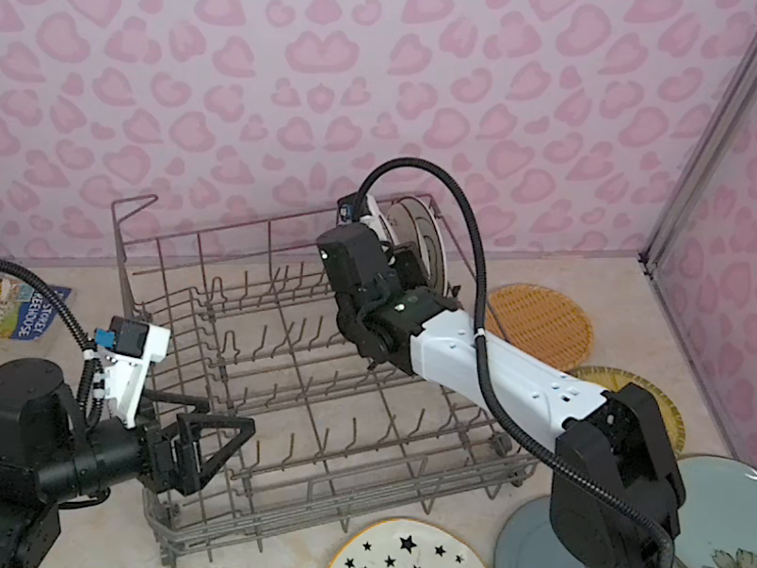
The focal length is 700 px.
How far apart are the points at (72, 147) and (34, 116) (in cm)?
7.1
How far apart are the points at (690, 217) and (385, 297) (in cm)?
72.9
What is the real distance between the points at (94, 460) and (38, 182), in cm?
69.0
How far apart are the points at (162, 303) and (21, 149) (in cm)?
32.1
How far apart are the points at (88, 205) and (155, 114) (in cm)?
21.7
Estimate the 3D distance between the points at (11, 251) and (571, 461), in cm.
103.2
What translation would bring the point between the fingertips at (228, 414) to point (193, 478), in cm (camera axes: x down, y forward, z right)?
4.0, -9.0, -2.2
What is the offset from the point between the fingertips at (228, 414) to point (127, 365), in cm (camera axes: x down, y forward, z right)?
-5.1, -6.5, -8.2
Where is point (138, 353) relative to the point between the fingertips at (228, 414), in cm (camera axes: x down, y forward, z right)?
-6.2, -6.9, -7.2
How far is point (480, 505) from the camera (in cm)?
93.5
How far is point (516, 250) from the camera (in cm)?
126.2
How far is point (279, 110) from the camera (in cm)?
104.7
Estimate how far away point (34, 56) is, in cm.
97.8
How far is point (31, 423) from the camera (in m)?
0.53
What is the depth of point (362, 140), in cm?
108.7
